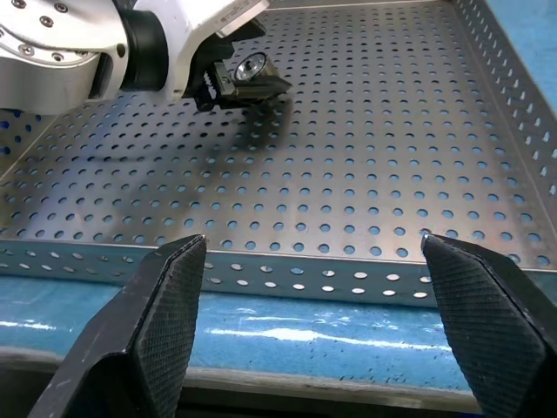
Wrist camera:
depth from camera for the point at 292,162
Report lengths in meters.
That's 0.254 meters.
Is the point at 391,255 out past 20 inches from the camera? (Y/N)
N.
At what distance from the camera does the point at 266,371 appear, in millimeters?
The point at 266,371 sits about 166 millimeters away.
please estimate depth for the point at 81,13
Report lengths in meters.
It's about 0.175 meters away.
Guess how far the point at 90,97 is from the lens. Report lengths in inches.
About 7.9 inches from the camera.
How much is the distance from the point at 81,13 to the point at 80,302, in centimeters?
Somewhere around 15.8 centimeters.
